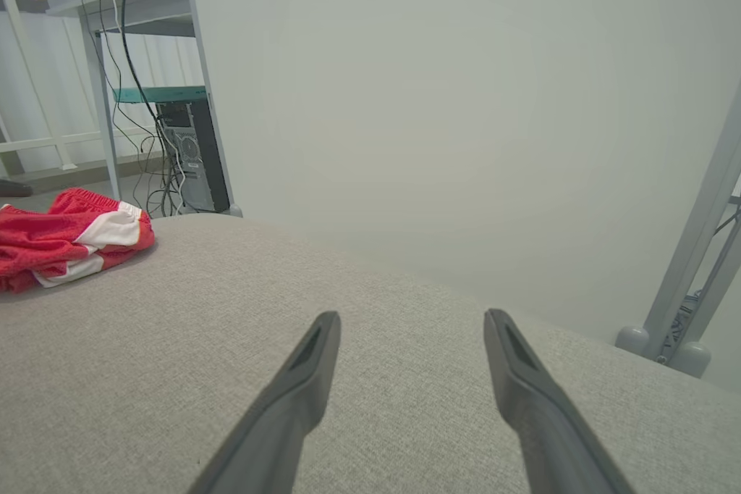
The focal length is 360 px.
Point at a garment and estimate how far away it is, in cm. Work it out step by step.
Pixel: (40, 239)
Opposite edges: (36, 212), (55, 286)
Apparent size = sqrt((55 - 36)**2 + (286 - 212)**2) = 76 px
Physical size ~ 6.3 cm
Distance = focal length * physical size / apparent size = 360 * 6.3 / 76 = 29.8 cm
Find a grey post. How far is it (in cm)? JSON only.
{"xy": [726, 187], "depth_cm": 39.9}
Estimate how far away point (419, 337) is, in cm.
25.2
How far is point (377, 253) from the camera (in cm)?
72.7
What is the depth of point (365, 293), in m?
0.311
